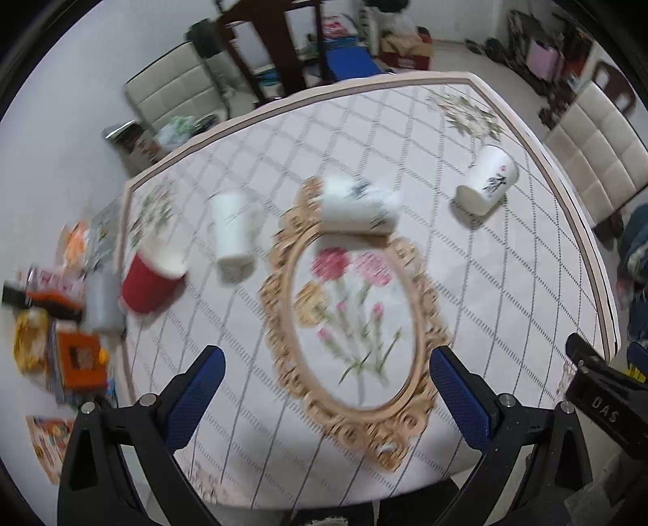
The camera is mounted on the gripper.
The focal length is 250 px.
distance between the white cup at <233, 235> and the printed cup at <359, 206> - 16 cm
distance between pixel <254, 253> and the red cup at <152, 279> - 16 cm
distance between pixel <242, 224> and pixel <430, 158> - 30 cm
distance between pixel <299, 204> and pixel <134, 259> - 27 cm
distance between pixel <196, 351> and pixel <269, 329> - 13 cm
the white cup at <233, 235> depth value - 29 cm
deeper of pixel <242, 224> and pixel <299, 204> - pixel <299, 204>
the red cup at <152, 279> depth (from camera) - 29 cm
